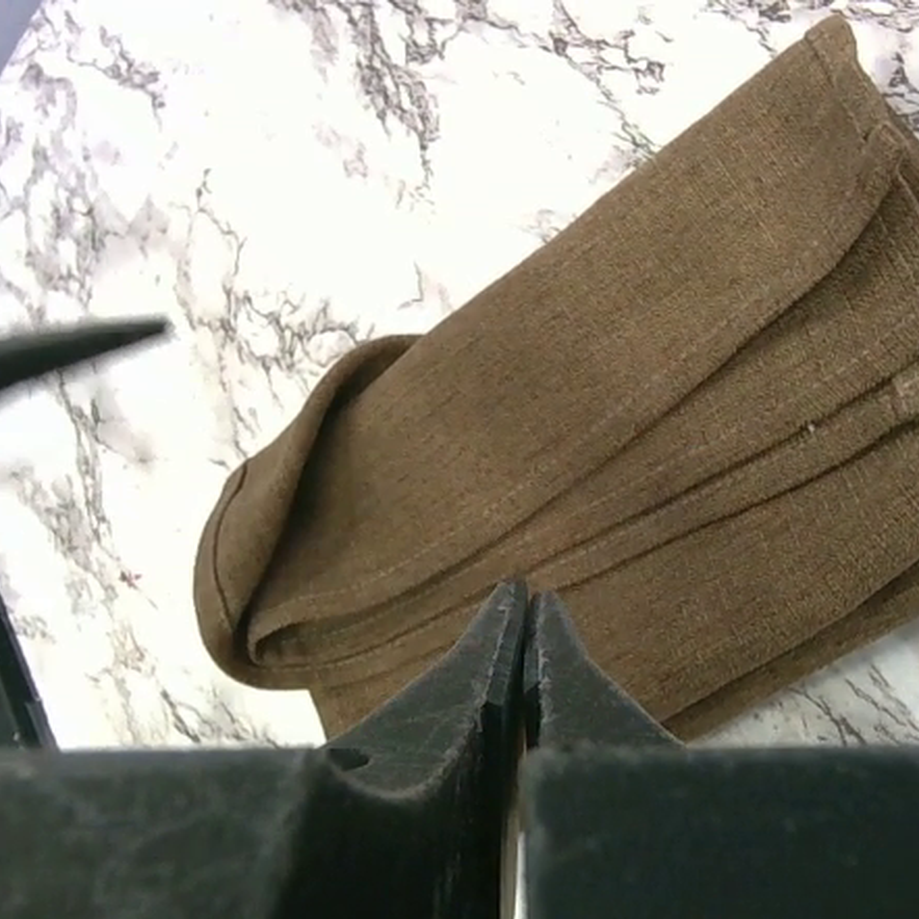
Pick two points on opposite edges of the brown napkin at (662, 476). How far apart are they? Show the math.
Real span ~ 13.7 cm
Edges: (517, 269), (802, 674)
Span in the image = sqrt((802 - 517)**2 + (674 - 269)**2) = 495 px
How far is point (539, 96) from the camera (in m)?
0.279
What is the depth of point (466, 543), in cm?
24.3
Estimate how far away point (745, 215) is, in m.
0.204
